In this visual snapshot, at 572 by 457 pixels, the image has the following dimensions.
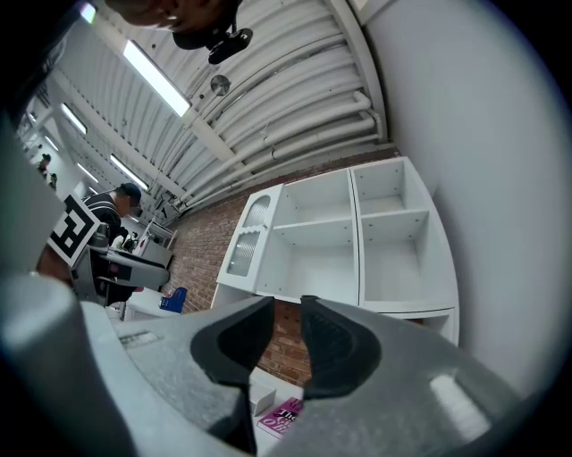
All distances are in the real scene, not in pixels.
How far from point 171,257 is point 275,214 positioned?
8.861 ft

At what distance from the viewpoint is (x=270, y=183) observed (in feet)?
5.34

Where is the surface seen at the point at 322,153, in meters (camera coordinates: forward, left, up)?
(1.244, -0.347, 0.751)

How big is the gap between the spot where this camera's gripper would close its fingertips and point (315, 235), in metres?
0.56

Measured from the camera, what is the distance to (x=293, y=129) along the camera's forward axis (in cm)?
104.6

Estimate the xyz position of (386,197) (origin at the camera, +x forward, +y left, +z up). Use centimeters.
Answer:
(70.2, -59.9, 17.8)

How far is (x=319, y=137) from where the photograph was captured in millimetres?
1066

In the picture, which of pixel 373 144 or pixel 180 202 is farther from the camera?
pixel 180 202

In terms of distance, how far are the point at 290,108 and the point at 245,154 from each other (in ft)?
2.31

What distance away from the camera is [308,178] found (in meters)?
0.76

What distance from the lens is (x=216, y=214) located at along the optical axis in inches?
76.18

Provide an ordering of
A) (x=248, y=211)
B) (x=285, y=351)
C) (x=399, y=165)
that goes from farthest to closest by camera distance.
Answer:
(x=248, y=211)
(x=285, y=351)
(x=399, y=165)

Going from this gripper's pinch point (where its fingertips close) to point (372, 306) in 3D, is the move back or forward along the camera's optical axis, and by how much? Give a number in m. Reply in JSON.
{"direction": "forward", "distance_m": 0.207}

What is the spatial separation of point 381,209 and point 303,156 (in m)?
0.94

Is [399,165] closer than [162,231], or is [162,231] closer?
[399,165]

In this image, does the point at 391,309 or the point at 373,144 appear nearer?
the point at 391,309

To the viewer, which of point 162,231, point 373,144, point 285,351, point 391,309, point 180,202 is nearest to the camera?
point 391,309

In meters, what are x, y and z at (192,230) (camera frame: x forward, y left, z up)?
(2.153, 1.736, -0.069)

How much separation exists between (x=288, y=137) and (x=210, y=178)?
1.27m

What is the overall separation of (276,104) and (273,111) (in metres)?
0.08

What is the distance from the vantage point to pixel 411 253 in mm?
492

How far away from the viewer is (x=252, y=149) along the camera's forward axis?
4.234ft

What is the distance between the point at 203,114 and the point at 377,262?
2.31m

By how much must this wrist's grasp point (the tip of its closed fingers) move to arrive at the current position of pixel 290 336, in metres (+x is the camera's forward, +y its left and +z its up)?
(0.529, -0.019, -0.562)

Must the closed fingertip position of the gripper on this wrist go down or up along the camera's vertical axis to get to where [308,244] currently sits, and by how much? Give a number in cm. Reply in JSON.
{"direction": "down", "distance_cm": 4.5}

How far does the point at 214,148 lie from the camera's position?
1557mm

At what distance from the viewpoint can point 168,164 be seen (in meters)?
2.05
